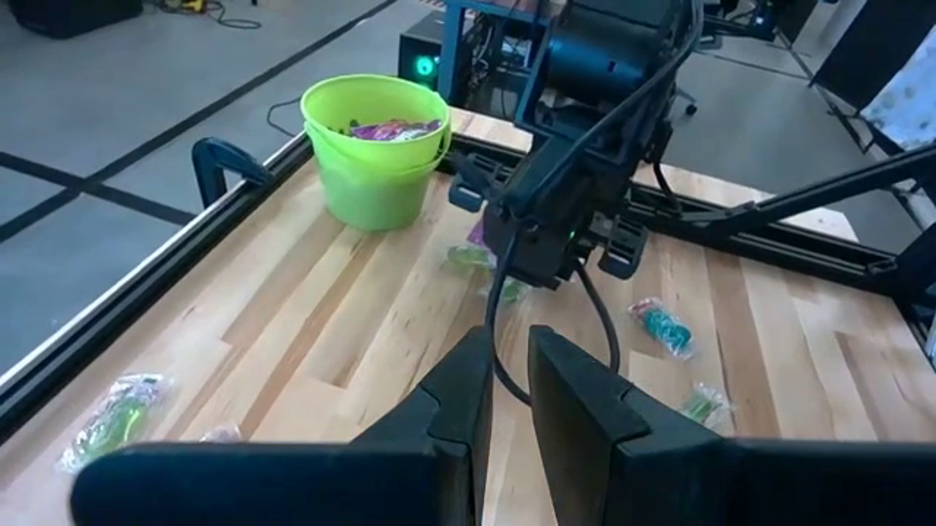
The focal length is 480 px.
(1) What's the real length of the lime green bucket, longest dimension? Roughly is fine. Don't use digits.
Solution: eighteen centimetres
(2) In this image, is the lime green bucket narrower than 23 centimetres? Reply YES or NO.
Solution: YES
(3) i need the depth for the lime green bucket
Roughly is fine. Don't use digits.
Solution: forty-four centimetres
